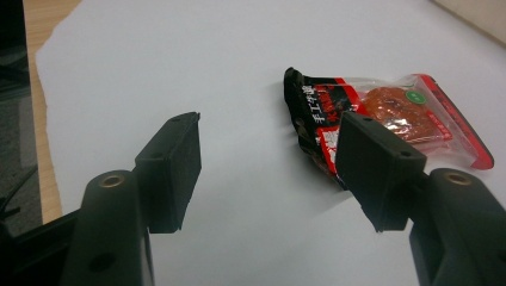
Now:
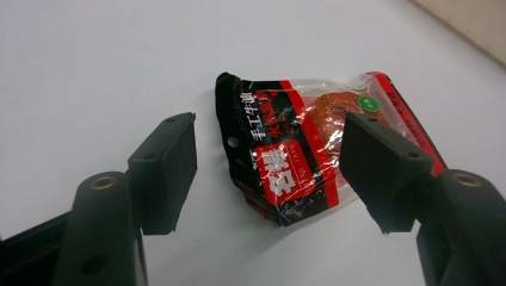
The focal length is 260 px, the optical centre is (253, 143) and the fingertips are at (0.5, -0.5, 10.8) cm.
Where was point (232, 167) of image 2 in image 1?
[301, 141]
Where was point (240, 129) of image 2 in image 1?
[304, 113]
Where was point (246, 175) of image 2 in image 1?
[312, 148]
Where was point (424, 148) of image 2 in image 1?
[467, 138]
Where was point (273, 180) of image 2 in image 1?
[333, 154]
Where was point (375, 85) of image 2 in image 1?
[421, 83]
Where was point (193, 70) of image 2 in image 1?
[262, 67]
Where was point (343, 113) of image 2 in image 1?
[393, 104]
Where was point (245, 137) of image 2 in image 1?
[308, 120]
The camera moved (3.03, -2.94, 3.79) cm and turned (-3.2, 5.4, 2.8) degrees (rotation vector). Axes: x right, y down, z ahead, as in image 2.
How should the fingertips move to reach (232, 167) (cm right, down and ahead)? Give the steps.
In image 1: (301, 141)
Lens distortion: small
Without the rotation = (301, 141) rotated by (3.2, -5.4, -2.8) degrees = (276, 125)
Parallax in x = 276 - 232 = 44 px
Pixels from centre = 276 - 253 = 23 px
Depth = (focal length * move right - pixels from centre * move ahead) / parallax = (260 * 3.03 - 23 * 3.79) / 44 = (787.8 - 87.17) / 44 = 700.63 / 44 = 15.9 cm
Right of the camera = (x - centre x) * depth / focal length = (232 - 253) * 15.9 / 260 = -1.3 cm
Down from the camera = (y - centre y) * depth / focal length = (167 - 143) * 15.9 / 260 = 1.5 cm
Offset = (right, down, depth) - fingertips = (-1.3, 1.5, 15.9) - (0.5, -0.5, 10.8) = (-1.8, 2.0, 5.1) cm
Would closing now pinch that exact spot? no
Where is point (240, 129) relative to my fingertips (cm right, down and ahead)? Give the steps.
In image 1: (304, 113)
Lens distortion: small
Without the rotation = (304, 113) rotated by (3.2, -5.4, -2.8) degrees = (277, 97)
Parallax in x = 277 - 240 = 37 px
Pixels from centre = 277 - 253 = 24 px
Depth = (focal length * move right - pixels from centre * move ahead) / parallax = (260 * 3.03 - 24 * 3.79) / 37 = (787.8 - 90.96) / 37 = 696.84 / 37 = 18.8 cm
Right of the camera = (x - centre x) * depth / focal length = (240 - 253) * 18.8 / 260 = -0.9 cm
Down from the camera = (y - centre y) * depth / focal length = (129 - 143) * 18.8 / 260 = -1.0 cm
Offset = (right, down, depth) - fingertips = (-0.9, -1.0, 18.8) - (0.5, -0.5, 10.8) = (-1.4, -0.5, 8.0) cm
Would closing now pinch that exact spot? no
